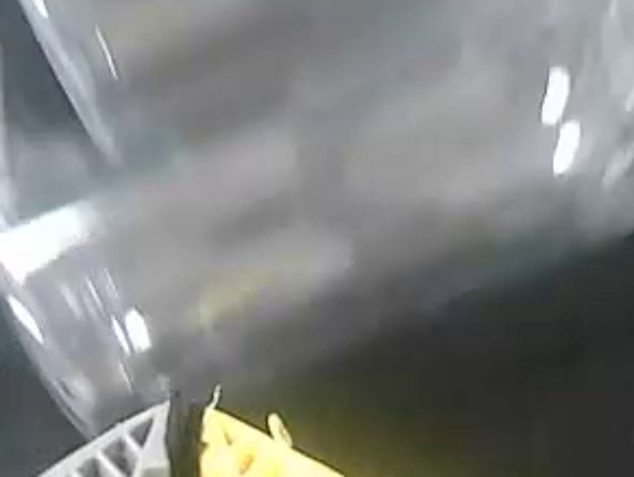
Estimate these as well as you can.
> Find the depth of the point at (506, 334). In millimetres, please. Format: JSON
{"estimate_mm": 158}
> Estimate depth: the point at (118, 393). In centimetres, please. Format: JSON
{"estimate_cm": 15.3}
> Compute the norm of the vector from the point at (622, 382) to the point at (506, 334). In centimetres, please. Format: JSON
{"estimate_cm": 1.9}
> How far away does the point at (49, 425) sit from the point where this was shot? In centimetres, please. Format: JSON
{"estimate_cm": 15.9}
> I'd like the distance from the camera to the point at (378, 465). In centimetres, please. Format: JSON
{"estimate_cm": 15.6}
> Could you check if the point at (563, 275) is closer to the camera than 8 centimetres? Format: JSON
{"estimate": false}
